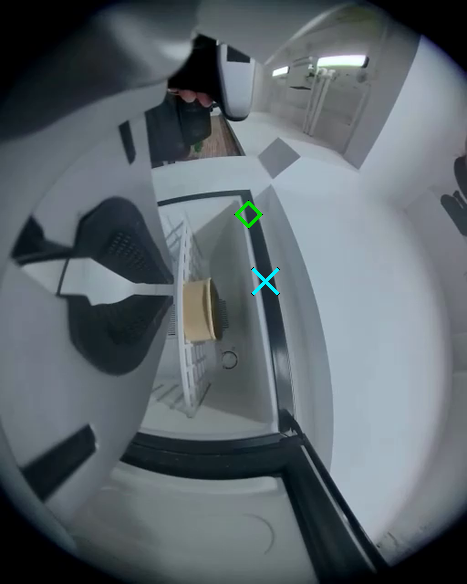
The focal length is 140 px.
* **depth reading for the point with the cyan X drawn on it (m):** 0.181
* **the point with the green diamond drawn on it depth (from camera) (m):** 0.219
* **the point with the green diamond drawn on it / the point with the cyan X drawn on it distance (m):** 0.127
